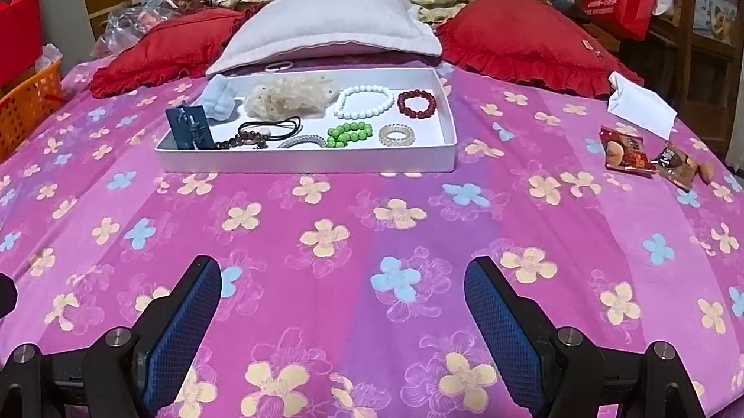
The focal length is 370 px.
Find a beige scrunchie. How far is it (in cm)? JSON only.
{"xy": [287, 96], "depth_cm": 45.2}
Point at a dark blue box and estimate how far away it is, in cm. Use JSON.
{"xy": [190, 128], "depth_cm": 39.7}
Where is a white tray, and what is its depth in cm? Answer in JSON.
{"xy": [305, 160], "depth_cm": 36.7}
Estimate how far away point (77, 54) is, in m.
1.408
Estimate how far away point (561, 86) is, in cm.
47.9
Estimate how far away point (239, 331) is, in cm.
23.1
